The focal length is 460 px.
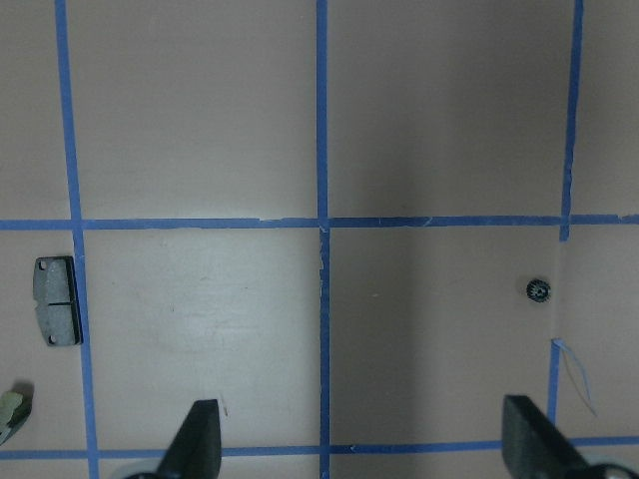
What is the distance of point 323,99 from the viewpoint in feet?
1.449

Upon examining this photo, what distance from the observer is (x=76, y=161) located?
442 millimetres

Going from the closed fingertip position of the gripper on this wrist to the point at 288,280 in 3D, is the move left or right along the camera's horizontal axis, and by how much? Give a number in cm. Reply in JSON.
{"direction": "left", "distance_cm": 4.7}

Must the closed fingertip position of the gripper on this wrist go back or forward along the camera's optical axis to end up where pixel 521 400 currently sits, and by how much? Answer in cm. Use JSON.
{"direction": "back", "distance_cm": 2.2}

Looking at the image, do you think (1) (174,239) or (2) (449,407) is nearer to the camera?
(1) (174,239)

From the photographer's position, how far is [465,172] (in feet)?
1.495

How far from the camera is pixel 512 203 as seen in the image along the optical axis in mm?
461

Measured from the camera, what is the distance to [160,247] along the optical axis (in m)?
0.456

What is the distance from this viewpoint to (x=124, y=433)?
48.1 cm

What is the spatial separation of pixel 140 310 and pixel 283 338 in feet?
0.478

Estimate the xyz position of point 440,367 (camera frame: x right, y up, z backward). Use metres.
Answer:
(0.124, -0.132, -0.483)

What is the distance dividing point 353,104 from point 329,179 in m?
0.075

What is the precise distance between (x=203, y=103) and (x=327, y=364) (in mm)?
287

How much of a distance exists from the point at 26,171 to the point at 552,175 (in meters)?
0.512

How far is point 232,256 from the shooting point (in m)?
0.459

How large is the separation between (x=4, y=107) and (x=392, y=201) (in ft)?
1.243

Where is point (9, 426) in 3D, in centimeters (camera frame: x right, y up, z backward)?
(-30.5, -18.1, -44.9)

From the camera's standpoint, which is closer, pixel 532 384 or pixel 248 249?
pixel 248 249

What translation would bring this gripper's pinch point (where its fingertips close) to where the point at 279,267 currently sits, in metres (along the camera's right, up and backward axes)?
(-0.055, 0.031, -0.302)

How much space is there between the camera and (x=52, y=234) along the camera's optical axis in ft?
1.478

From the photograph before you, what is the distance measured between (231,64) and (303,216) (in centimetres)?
15.8

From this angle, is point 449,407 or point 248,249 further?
point 449,407

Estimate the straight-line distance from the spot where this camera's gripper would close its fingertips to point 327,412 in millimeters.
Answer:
347

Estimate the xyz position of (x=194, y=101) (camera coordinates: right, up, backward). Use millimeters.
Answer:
(-121, 133, -438)

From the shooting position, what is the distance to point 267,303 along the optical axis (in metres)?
0.467
